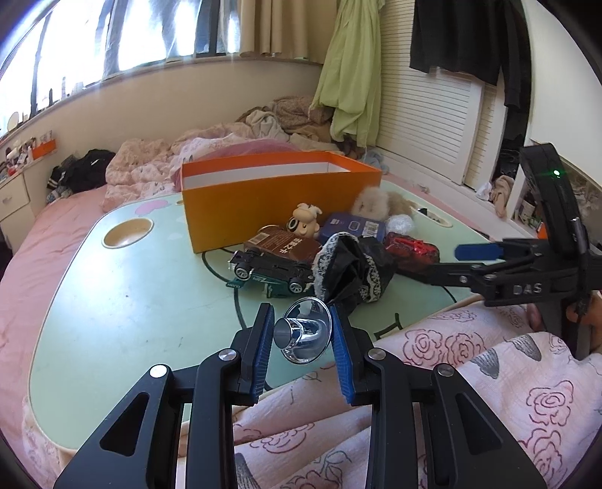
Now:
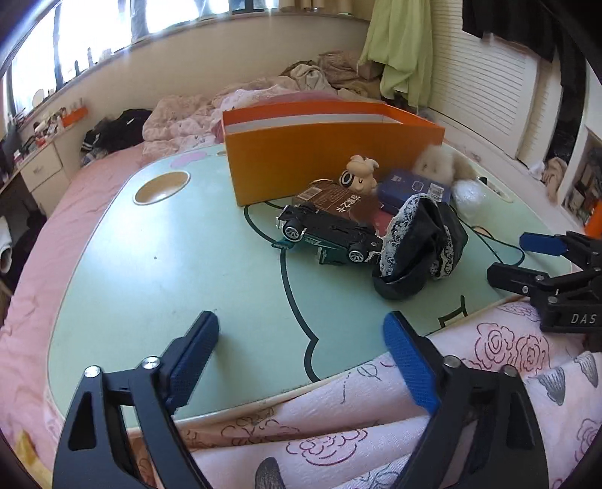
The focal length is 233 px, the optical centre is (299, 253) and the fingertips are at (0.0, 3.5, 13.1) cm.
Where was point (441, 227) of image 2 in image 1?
[362, 257]
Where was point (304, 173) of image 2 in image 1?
[254, 221]
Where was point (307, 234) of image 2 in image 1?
[255, 273]
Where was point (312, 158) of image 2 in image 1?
[261, 208]
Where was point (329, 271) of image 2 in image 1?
[276, 303]
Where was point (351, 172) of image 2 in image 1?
[296, 218]
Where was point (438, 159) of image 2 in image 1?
[374, 199]
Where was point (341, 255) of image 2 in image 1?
[283, 288]
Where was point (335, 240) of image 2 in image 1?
[278, 277]
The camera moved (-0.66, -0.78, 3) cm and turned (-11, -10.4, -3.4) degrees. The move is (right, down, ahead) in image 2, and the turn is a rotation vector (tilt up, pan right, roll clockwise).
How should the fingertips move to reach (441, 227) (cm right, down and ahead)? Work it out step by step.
In image 1: (362, 257)
Lens distortion: too large to triangulate
Depth by eye ≈ 9.8 cm
Right of the camera ≈ 7.0 cm
Down from the camera ≈ -1.2 cm
Offset = (right, down, depth) − fingertips = (7.0, -1.2, 9.8) − (0.0, 3.5, 13.1) = (7.0, -4.7, -3.3) cm
Would the fingertips close on that exact spot? no
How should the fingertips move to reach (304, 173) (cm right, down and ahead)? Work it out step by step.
In image 1: (254, 221)
Lens distortion: small
Without the rotation = (254, 221) rotated by (11, 10.4, 3.4) degrees = (299, 173)
Shift in x = 299 − 304 = -5 px, too small to triangulate
Depth by eye ≈ 19.2 cm
Right of the camera ≈ 0.4 cm
Down from the camera ≈ -6.9 cm
Offset = (right, down, depth) − fingertips = (0.4, -6.9, 19.2) − (0.0, 3.5, 13.1) = (0.4, -10.4, 6.1) cm
Would the fingertips close on that exact spot? no
